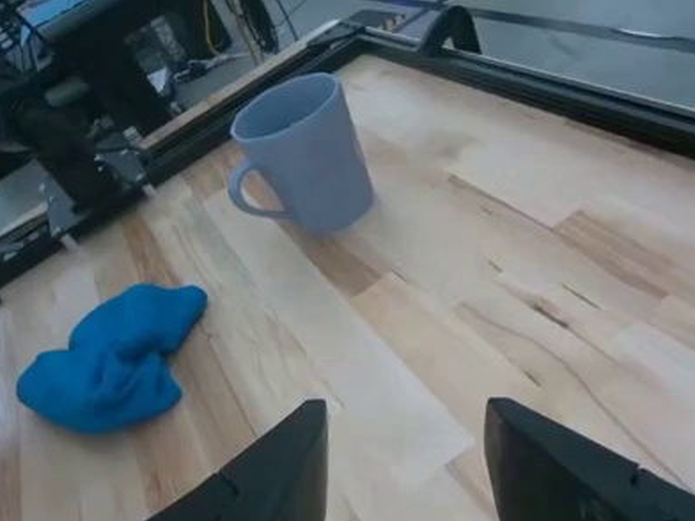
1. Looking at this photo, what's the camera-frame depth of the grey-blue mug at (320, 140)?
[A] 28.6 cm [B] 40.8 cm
[B]
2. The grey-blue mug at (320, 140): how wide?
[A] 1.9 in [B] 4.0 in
[B]
